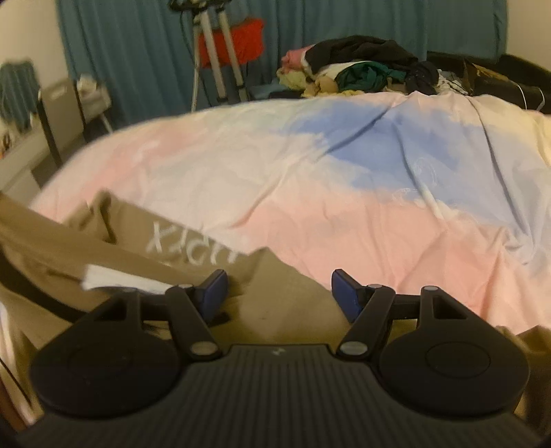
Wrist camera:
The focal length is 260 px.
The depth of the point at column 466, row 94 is 33.9 in.
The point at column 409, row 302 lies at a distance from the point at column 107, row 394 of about 3.8 in.
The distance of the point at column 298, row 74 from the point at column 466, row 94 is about 32.6 in.
